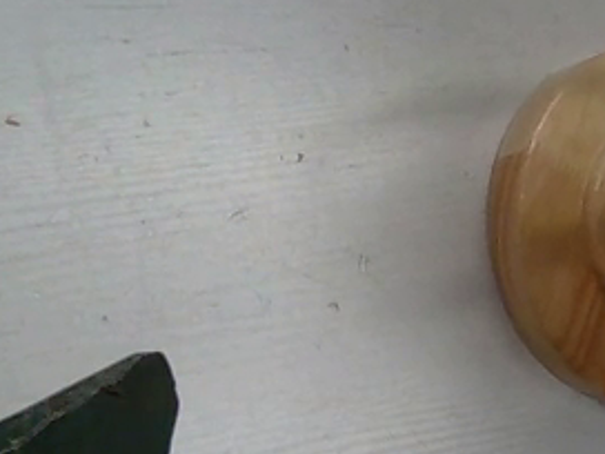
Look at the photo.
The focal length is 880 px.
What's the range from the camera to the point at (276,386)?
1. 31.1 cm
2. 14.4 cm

1

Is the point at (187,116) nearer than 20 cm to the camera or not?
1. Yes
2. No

2

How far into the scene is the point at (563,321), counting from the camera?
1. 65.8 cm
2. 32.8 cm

2

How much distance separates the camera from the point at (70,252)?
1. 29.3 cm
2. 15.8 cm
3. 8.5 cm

1

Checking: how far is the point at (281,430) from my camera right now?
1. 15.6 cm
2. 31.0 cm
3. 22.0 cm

2

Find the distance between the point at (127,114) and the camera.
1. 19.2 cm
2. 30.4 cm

2

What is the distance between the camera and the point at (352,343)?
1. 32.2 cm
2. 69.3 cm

1

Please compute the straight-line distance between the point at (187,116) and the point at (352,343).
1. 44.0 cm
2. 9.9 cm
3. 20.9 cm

2

